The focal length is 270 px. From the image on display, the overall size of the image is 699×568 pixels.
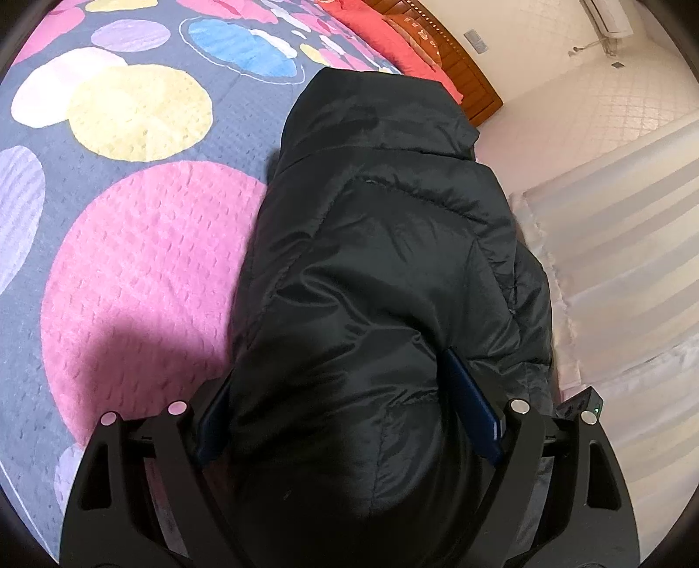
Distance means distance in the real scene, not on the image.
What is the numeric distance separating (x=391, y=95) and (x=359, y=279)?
0.359 ft

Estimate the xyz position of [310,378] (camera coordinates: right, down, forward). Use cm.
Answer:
(-1.2, 2.8, 7.6)

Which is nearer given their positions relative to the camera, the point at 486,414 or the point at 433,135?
the point at 486,414

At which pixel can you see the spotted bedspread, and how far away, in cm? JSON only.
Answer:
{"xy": [144, 245], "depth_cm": 8.8}

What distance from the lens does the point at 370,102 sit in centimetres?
11.9

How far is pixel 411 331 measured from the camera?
0.319 ft

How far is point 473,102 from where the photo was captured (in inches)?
52.38

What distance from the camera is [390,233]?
99mm

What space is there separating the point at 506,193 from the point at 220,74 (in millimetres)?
1291

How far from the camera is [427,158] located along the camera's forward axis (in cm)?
11.7

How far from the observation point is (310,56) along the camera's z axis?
295 mm

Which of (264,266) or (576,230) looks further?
(576,230)

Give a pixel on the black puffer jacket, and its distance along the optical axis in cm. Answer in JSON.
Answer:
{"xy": [385, 245], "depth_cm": 9.6}

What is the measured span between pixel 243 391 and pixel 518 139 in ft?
5.487

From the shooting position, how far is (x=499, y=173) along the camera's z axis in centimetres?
117.8

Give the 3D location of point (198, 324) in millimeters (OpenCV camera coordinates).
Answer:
(-65, 17, 100)

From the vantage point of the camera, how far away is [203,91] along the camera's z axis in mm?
134

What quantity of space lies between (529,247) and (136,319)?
1118 mm

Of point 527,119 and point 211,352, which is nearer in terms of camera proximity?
point 211,352
